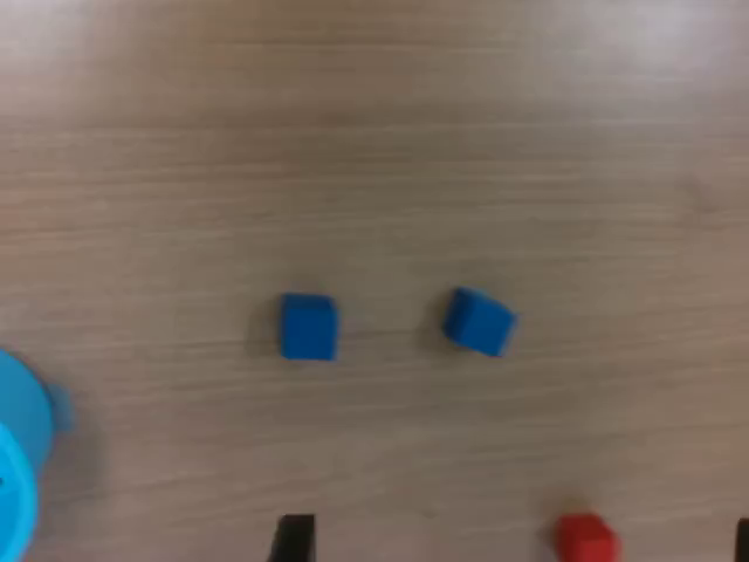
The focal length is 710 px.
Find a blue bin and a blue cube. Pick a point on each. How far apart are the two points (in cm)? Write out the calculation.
Blue bin: at (27, 422), depth ≈ 29.8 cm
Blue cube: at (480, 324), depth ≈ 35.8 cm
Difference across the image ≈ 19.9 cm
Depth difference = 35.8 - 29.8 = 6.0 cm
Total distance = sqrt(difference across the image^2 + depth difference^2) = sqrt(19.9^2 + 6.0^2) = 20.8 cm
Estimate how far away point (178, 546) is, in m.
0.38
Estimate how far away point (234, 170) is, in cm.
33.9
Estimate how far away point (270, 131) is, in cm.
33.9
